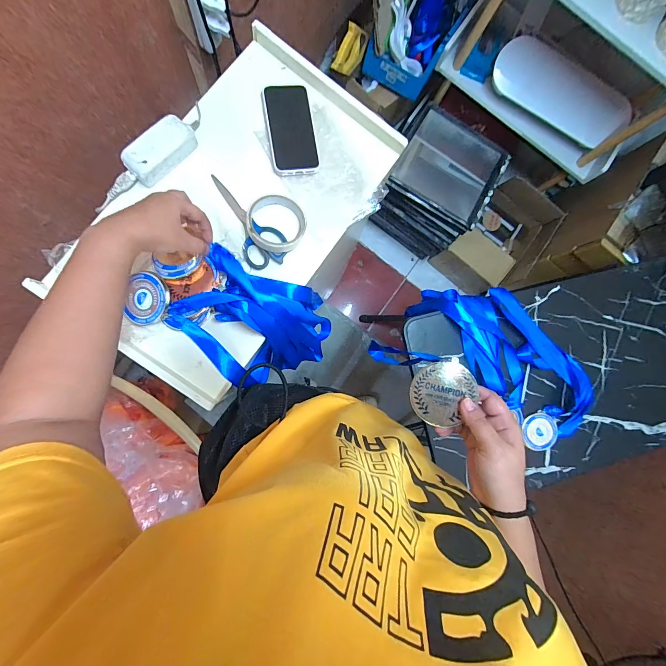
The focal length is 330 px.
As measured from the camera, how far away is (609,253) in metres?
0.911

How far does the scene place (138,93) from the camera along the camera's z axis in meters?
0.620

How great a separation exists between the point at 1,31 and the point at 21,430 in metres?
0.497

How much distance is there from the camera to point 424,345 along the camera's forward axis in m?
0.668

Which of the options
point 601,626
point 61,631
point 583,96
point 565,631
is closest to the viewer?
point 61,631

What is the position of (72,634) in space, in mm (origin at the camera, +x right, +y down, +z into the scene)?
(-104, 121, 132)

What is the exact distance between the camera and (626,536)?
0.832m

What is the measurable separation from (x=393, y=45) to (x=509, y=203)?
688 millimetres

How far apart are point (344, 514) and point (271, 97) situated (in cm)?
59.6

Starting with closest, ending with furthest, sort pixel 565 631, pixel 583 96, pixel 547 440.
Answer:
pixel 565 631, pixel 547 440, pixel 583 96

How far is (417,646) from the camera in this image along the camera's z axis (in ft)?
0.589

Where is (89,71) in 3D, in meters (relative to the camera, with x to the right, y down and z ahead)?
(-0.385, -0.414, 0.521)

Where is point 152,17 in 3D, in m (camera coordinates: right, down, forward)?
(-0.309, -0.539, 0.564)

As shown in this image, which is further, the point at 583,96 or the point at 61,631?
the point at 583,96

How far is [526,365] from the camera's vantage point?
2.227 feet

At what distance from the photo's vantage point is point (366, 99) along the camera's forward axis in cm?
109.2

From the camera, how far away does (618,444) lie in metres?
0.696

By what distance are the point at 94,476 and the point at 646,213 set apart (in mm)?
1355

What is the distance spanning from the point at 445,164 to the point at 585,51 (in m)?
0.500

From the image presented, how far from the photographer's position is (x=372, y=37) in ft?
3.318

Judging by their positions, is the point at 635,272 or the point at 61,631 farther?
the point at 635,272

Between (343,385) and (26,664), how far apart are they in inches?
47.92

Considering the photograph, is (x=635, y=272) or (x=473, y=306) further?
(x=635, y=272)
